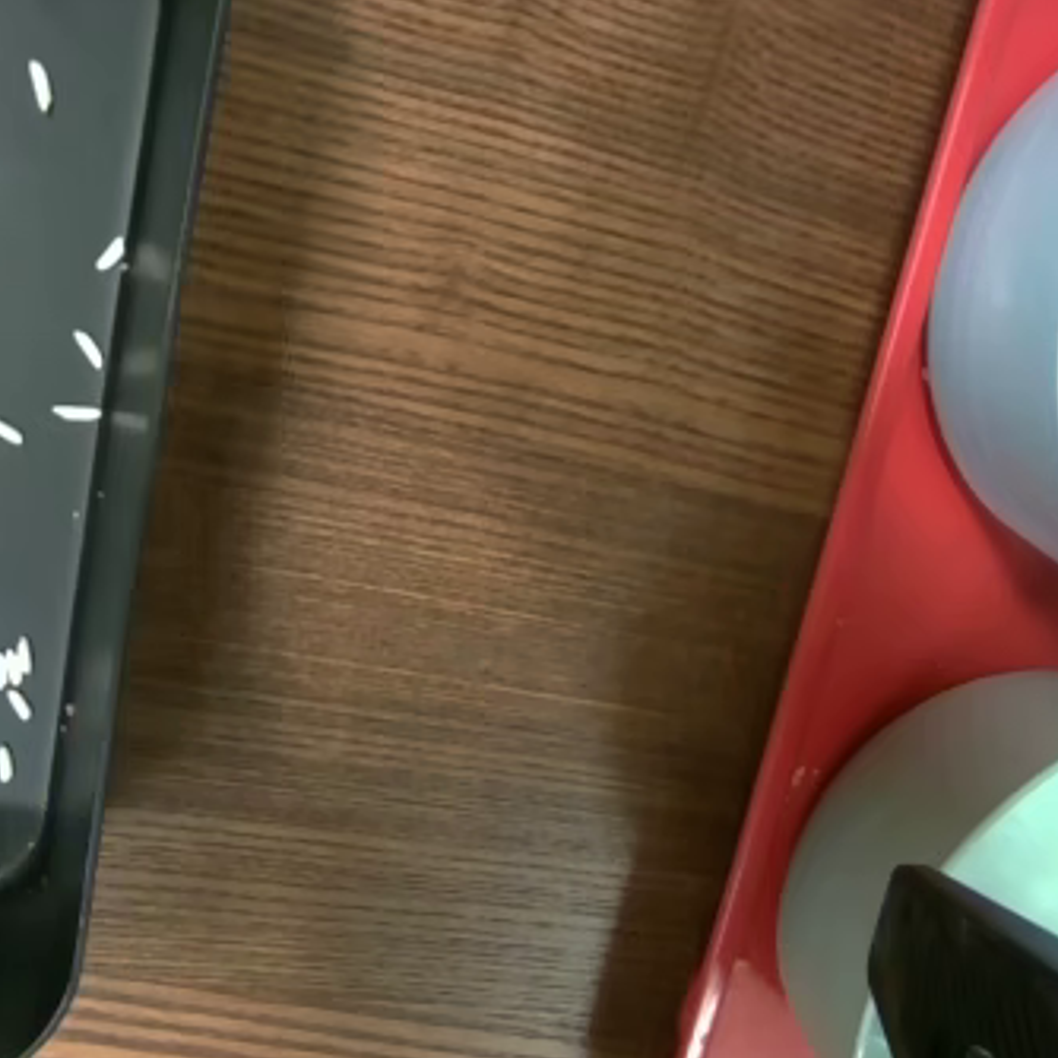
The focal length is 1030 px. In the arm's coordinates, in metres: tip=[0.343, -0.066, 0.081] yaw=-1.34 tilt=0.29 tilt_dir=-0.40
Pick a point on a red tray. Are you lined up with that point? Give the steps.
Red tray: pixel (942, 603)
Going straight down, the gripper lands at: (290, 630)
Error right in the picture ≈ 0.132 m
Error up in the picture ≈ 0.001 m
Picture right, in the arm's axes = (cos(yaw), sin(yaw)) = (cos(-1.34), sin(-1.34)) = (0.229, -0.973)
Picture up, in the arm's axes = (-sin(yaw), cos(yaw)) = (0.973, 0.229)
Move = error right × picture right + error up × picture up = 0.132 × (0.229, -0.973) + 0.001 × (0.973, 0.229) = (0.031, -0.128) m
New position = tip + move = (0.343, -0.066) + (0.031, -0.128) = (0.374, -0.194) m
Distance to move = √(0.031² + (-0.128)²) = 0.132 m
Lined up (within 0.02 m)? 0.132 ≥ 0.02, so no
